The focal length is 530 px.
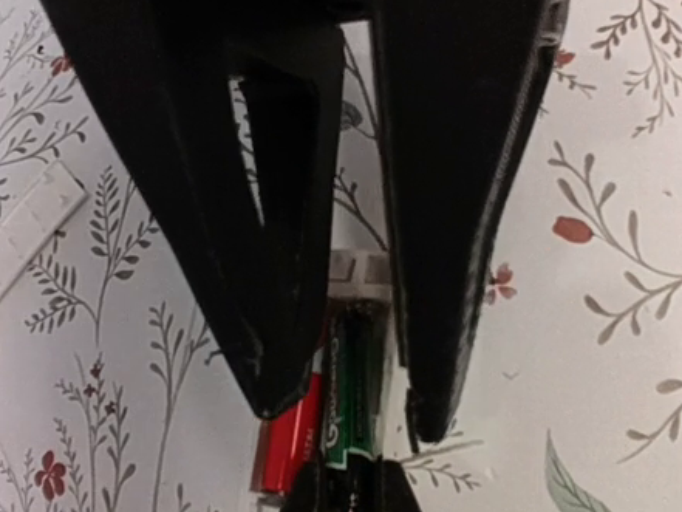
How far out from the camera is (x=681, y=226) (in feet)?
0.403

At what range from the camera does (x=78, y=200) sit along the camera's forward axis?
17.3 centimetres

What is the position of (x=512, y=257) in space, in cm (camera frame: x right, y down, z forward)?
(4.4, 0.1, 13.2)

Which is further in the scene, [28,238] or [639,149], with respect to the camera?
[28,238]

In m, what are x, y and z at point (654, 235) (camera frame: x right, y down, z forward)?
(0.084, -0.004, 0.124)

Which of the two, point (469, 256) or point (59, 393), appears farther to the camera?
point (59, 393)

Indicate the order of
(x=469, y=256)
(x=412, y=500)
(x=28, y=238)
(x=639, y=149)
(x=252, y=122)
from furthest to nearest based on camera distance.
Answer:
(x=28, y=238) → (x=639, y=149) → (x=252, y=122) → (x=412, y=500) → (x=469, y=256)

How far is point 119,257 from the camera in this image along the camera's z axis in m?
0.160

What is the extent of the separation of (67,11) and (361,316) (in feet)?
0.261

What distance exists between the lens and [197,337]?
0.144 m

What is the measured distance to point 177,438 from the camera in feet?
0.439

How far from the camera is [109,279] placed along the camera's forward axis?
158 mm

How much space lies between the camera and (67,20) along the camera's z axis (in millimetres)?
58

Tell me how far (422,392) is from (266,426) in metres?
0.050

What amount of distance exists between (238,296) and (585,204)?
10.2 cm

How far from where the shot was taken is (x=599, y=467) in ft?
0.353

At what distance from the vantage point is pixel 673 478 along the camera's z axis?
3.99 inches

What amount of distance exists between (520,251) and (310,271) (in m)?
0.065

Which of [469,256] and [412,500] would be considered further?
[412,500]

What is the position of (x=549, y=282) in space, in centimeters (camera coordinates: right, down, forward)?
(5.3, 0.7, 12.7)

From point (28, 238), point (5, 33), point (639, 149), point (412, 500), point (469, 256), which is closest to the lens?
point (469, 256)

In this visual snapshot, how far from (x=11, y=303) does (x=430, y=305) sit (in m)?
0.165

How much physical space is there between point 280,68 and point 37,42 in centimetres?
22.0
